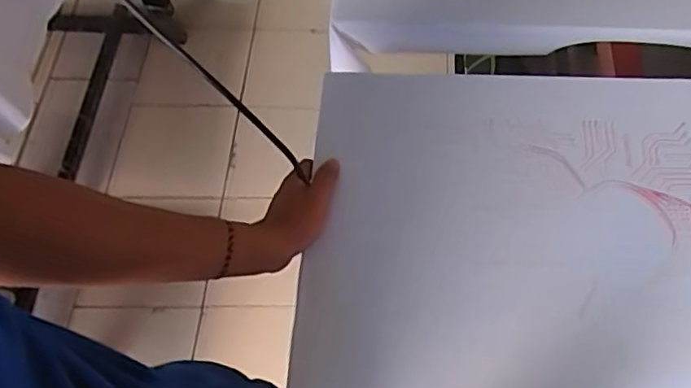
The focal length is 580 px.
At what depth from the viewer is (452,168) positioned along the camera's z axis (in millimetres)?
628

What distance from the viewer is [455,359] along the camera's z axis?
52.6 centimetres

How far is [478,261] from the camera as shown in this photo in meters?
0.58

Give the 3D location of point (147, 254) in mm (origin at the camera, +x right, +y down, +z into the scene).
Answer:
(-157, 51, 519)

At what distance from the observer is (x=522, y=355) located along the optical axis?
512mm

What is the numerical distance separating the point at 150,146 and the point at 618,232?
1.78 metres

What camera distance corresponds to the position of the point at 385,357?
1.776 ft

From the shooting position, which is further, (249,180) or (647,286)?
(249,180)

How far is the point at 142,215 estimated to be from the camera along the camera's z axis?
0.52 metres

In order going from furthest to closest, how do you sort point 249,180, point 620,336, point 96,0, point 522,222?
point 96,0 > point 249,180 > point 522,222 > point 620,336

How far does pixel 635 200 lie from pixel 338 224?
0.32 m

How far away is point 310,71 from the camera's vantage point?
196.9 centimetres

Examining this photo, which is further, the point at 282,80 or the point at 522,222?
the point at 282,80

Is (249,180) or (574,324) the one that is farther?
(249,180)

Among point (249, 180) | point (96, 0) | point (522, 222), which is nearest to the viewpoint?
point (522, 222)

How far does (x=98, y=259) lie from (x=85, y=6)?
2052mm

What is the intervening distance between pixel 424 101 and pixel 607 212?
0.24 meters

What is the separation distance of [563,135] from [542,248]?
13.6cm

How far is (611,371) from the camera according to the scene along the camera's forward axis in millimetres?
488

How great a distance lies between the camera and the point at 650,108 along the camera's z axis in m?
0.61

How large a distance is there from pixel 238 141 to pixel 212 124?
0.400 feet

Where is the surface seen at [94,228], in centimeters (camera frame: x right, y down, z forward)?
(-19.2, 3.0, 50.9)

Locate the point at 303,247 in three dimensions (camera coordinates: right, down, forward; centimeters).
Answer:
(-3.6, 5.3, 58.0)
